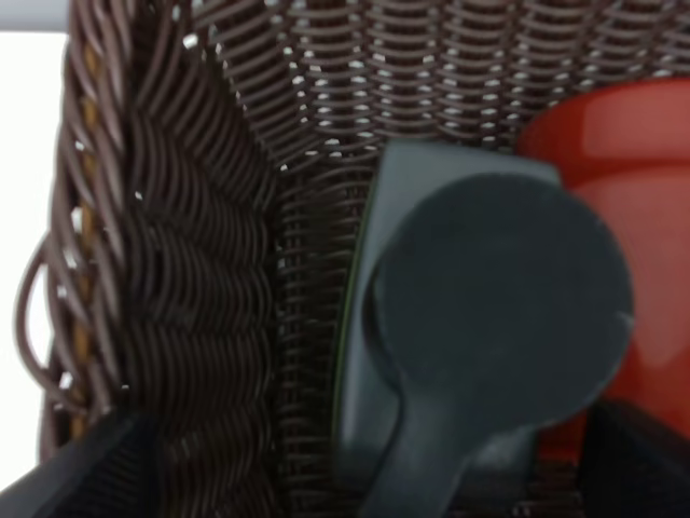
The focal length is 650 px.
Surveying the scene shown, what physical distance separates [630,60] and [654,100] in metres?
0.047

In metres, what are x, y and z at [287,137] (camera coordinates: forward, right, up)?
(0.220, -0.019, 0.040)

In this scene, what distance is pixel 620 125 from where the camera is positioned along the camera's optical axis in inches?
6.08

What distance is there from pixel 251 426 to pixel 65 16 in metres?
0.171

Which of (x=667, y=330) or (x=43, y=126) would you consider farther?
(x=43, y=126)

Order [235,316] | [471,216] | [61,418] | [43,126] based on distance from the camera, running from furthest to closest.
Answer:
[43,126] → [235,316] → [61,418] → [471,216]

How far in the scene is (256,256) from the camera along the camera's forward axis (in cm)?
21.7

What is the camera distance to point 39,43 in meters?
0.250

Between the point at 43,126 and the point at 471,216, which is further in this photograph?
the point at 43,126

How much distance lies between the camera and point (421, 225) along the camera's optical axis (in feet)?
0.301

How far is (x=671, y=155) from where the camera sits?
0.152m

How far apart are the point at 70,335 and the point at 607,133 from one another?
5.02 inches

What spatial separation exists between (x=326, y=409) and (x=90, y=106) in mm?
123

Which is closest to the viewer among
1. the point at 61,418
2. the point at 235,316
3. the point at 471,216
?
the point at 471,216

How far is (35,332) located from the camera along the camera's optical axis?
0.231 metres

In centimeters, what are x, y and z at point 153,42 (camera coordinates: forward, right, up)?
(15.8, -4.5, 5.1)

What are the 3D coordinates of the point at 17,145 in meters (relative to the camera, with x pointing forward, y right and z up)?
(0.242, -0.119, 0.040)

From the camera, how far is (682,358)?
14.5cm

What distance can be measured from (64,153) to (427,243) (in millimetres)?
90

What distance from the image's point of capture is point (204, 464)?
0.581 feet

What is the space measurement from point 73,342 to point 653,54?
6.83 inches

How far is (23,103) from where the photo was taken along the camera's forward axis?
0.244 m
